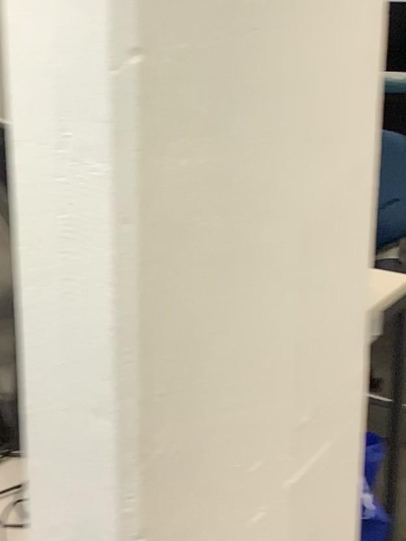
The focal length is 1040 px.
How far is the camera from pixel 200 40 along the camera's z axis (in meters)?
1.14

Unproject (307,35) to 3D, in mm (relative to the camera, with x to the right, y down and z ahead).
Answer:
(140, -313, 1381)

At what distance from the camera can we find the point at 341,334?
5.53 ft

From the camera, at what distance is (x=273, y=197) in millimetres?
1374

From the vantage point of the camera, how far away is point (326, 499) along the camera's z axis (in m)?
1.76

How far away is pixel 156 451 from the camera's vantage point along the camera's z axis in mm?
1224

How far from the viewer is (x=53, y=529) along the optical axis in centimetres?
126

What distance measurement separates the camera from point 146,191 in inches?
43.6

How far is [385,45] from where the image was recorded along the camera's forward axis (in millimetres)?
4877

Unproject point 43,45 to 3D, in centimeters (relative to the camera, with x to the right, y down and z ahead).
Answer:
(-16, -23, 105)

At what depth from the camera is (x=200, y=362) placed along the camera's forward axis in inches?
50.3

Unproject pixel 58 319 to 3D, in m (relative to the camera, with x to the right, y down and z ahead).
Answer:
(-0.16, 0.05, 1.14)
